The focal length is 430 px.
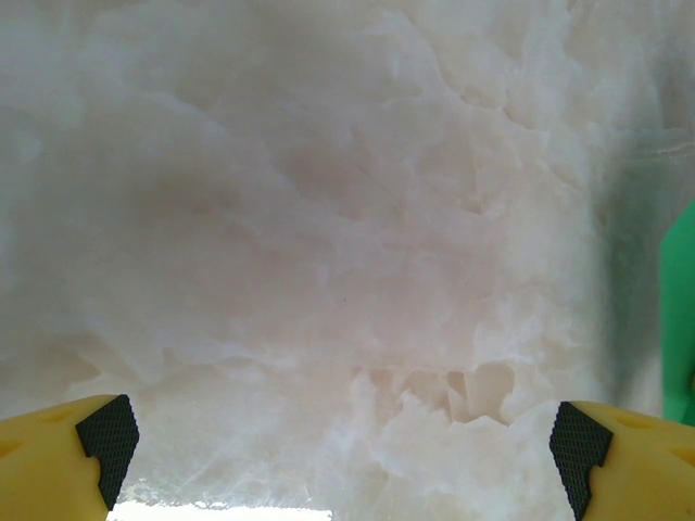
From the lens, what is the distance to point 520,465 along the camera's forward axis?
0.19m

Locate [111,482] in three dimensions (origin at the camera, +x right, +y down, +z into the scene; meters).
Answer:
(-0.047, 0.045, 0.087)

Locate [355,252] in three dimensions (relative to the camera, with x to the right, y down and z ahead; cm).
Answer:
(0.5, -0.4, 14.7)

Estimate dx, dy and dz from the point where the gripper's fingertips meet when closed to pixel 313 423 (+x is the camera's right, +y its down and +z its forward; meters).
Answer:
(-0.010, 0.019, 0.049)

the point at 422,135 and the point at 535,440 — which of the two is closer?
the point at 422,135

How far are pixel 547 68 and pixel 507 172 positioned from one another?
0.05 meters

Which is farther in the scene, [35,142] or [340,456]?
[340,456]

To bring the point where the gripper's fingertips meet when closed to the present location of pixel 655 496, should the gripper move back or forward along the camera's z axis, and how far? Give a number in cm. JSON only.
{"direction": "back", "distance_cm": 2.8}

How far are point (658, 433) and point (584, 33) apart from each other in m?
0.19

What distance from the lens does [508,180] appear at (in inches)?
7.07

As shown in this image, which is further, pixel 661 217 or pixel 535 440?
pixel 661 217

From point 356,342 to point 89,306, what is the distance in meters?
0.08

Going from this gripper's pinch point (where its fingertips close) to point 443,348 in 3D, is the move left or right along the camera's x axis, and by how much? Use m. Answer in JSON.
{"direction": "right", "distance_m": 0.040}

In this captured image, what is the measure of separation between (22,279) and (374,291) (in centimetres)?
10.2

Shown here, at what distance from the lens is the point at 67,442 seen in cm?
7.4

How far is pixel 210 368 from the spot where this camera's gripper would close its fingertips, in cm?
5.1

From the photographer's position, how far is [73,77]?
0.348 feet

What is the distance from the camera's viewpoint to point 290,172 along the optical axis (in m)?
0.14

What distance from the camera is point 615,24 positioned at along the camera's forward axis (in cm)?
20.8

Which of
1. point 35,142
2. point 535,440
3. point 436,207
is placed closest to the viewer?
point 35,142

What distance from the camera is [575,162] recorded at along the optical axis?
19.9cm

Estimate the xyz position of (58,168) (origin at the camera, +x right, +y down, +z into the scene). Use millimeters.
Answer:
(-71, -24, 106)

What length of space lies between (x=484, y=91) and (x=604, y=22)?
9.0 centimetres

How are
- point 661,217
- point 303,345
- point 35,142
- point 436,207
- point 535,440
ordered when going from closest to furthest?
point 35,142, point 303,345, point 436,207, point 535,440, point 661,217

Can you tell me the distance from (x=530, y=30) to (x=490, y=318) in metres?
0.12

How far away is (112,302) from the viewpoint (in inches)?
4.46

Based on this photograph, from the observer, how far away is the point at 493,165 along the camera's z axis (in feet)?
0.57
